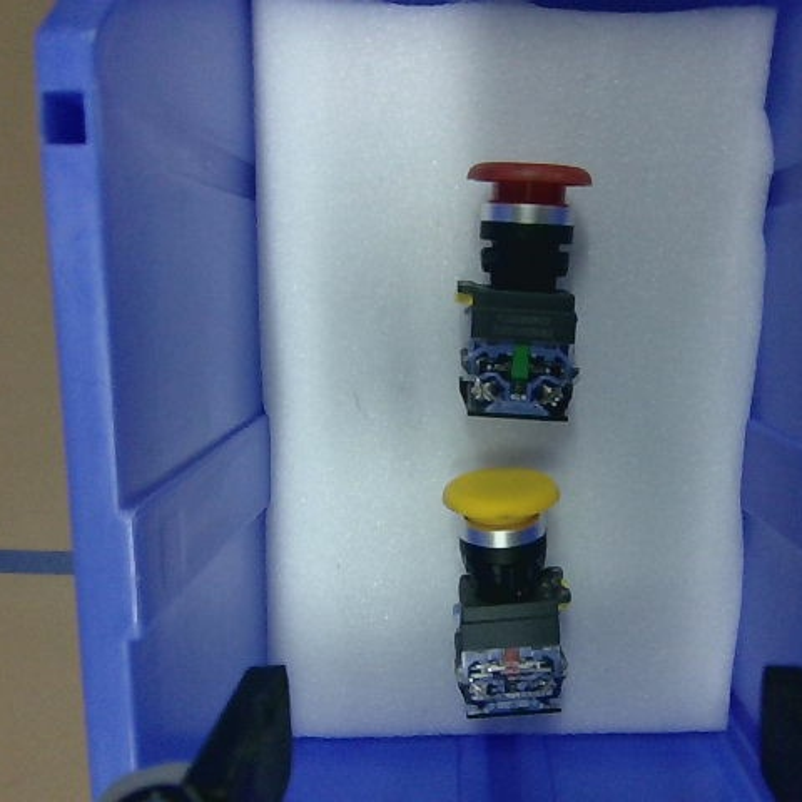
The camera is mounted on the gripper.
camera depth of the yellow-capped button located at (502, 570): 250 mm
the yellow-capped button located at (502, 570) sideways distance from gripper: Left 4 mm
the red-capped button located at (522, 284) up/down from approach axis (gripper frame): Up 85 mm
